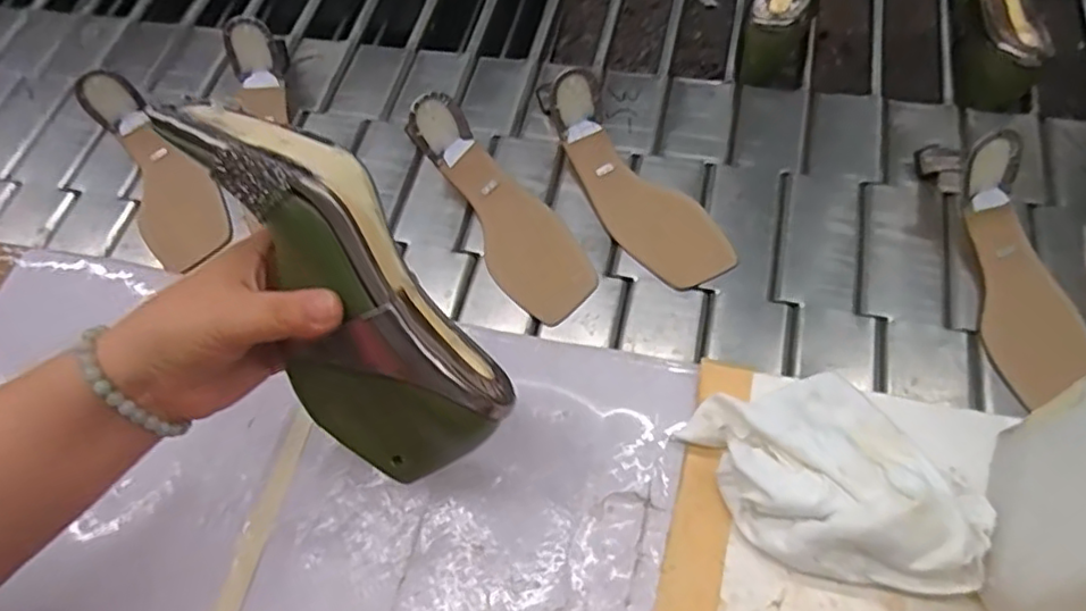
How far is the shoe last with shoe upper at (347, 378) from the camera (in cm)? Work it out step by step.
Edges: (202, 99), (452, 462)
Actual span: about 21.5 cm
Apparent span = sqrt((452 - 202)^2 + (462 - 99)^2) = 441 px
Focal length: about 690 px
Distance from the camera = focal length * actual span / apparent span = 690 * 21.5 / 441 = 33.6 cm
